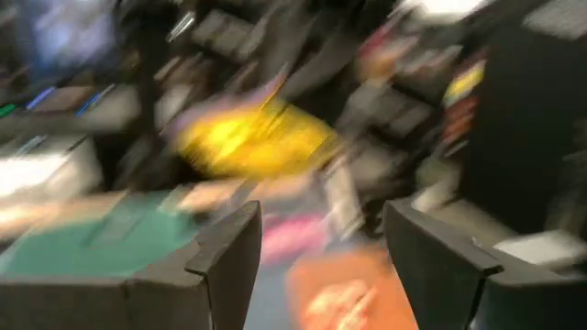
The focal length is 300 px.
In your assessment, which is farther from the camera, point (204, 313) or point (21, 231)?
point (21, 231)

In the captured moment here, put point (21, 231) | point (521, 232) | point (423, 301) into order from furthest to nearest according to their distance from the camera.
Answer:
1. point (521, 232)
2. point (21, 231)
3. point (423, 301)

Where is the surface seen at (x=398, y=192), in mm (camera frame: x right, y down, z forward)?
(252, 59, 730)

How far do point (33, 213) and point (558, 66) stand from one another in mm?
2180

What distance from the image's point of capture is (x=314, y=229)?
52.2 cm

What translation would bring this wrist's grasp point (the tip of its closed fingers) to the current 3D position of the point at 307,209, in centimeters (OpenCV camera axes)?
(1.4, 6.7, 50.5)

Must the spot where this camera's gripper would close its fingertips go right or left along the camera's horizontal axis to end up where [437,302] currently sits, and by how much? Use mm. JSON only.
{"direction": "right", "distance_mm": 25}

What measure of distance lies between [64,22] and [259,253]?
1057 mm

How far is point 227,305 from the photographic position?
0.229 feet

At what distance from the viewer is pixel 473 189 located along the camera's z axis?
214.2 cm

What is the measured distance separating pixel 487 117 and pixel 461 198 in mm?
652

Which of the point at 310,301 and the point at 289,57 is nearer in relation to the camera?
the point at 289,57

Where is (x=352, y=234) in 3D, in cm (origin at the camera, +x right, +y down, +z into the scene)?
(10.6, 12.3, 55.3)

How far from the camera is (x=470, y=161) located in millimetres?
2139

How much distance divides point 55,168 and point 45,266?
124.0cm

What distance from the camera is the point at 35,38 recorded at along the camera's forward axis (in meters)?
0.735

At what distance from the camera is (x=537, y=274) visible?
0.058m

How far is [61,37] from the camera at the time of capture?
2.654 feet

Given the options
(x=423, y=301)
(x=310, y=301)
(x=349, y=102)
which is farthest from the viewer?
(x=310, y=301)

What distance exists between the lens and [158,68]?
0.465 metres

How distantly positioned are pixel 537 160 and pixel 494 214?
47.7 cm

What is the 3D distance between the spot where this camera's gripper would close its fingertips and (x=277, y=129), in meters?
0.065

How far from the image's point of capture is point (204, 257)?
0.065 meters

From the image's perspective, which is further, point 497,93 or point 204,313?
point 497,93

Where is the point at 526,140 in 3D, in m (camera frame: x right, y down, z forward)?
(1.347, -0.160, 1.720)

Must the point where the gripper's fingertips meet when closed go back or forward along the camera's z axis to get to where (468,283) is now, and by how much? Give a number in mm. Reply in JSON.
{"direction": "back", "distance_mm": 47}

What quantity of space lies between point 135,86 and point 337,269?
0.423 metres
